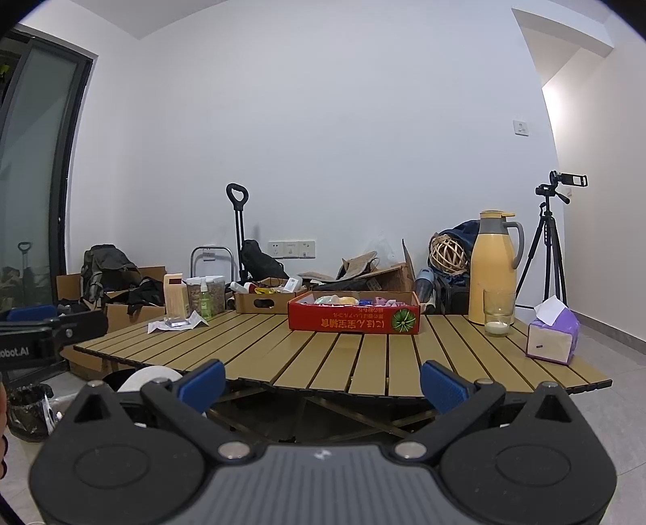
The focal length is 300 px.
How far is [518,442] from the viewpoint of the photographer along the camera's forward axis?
0.051m

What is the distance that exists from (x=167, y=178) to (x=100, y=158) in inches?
26.24

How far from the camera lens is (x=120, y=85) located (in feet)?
5.080

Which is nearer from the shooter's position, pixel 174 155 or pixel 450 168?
pixel 450 168

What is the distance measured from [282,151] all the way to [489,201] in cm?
111.8

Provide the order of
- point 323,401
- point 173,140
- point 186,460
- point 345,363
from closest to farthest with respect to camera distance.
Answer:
1. point 186,460
2. point 323,401
3. point 345,363
4. point 173,140

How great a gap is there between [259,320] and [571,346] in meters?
0.804

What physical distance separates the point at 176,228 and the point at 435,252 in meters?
1.481

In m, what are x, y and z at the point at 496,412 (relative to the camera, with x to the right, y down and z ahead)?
(0.052, 0.037, 0.075)

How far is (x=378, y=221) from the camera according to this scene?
1441 mm

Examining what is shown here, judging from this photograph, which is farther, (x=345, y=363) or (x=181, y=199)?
(x=181, y=199)

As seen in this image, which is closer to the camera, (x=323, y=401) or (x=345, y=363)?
(x=323, y=401)

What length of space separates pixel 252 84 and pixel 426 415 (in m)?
1.865

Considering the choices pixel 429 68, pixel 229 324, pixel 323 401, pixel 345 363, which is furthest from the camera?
pixel 429 68

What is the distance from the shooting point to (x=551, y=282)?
3.647 feet

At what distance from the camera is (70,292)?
1.435 m

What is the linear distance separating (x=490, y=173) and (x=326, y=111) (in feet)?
3.031

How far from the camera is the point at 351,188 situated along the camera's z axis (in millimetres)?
1445

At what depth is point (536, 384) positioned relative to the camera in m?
0.369

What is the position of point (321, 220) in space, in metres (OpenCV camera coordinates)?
(-0.014, -0.361, 1.499)

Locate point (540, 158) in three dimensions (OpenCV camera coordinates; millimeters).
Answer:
(1169, -727, 1201)

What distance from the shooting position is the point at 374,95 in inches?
52.88

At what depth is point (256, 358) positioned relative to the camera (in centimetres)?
56.7
